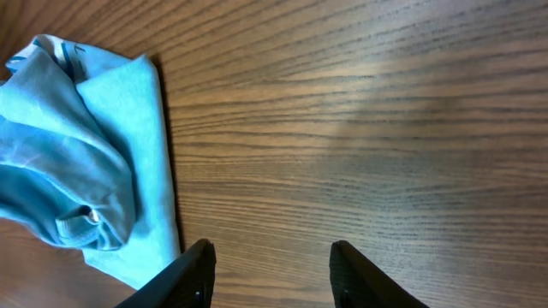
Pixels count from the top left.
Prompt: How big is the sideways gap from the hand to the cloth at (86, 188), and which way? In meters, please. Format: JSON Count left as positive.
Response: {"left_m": 0.146}

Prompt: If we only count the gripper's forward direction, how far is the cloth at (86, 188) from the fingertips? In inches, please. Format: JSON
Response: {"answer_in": 4.4}

